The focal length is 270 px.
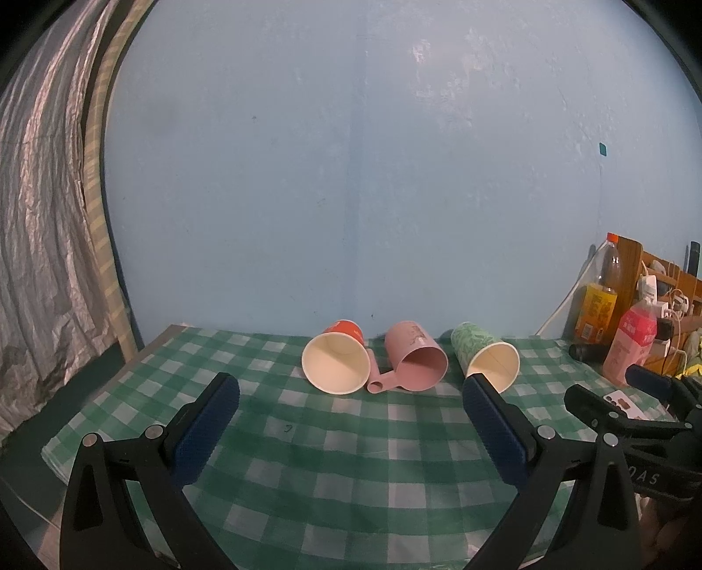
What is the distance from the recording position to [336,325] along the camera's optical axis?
39.7 cm

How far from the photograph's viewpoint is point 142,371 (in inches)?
12.60

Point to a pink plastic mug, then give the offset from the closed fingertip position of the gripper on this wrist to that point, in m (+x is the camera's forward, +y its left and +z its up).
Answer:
[417,361], offset (0.261, -0.103, -0.065)

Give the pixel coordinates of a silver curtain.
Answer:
[39,219]

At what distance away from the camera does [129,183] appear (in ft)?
1.267

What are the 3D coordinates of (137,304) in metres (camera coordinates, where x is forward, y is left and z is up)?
(0.476, 0.481, -0.020)

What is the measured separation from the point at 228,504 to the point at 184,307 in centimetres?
41.4

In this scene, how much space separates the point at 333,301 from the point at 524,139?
47.6 cm

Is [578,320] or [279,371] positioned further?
[578,320]

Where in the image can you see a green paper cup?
[485,359]

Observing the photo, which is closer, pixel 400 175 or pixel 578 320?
pixel 400 175

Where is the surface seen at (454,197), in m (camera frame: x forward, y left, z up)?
(0.406, -0.176, 0.164)

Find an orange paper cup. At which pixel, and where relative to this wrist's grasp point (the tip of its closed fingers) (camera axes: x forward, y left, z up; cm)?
[337,361], offset (23.6, 1.6, -5.7)

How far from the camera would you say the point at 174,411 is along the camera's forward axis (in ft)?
0.871

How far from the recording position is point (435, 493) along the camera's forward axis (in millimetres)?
199

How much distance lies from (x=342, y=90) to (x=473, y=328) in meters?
0.444

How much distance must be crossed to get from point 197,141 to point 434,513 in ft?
2.032

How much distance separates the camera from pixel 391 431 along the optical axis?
0.284 metres

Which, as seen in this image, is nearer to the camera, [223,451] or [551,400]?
[223,451]

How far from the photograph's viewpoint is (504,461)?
0.062 metres

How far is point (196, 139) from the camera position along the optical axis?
368mm

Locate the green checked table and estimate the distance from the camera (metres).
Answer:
[351, 460], 0.241 metres
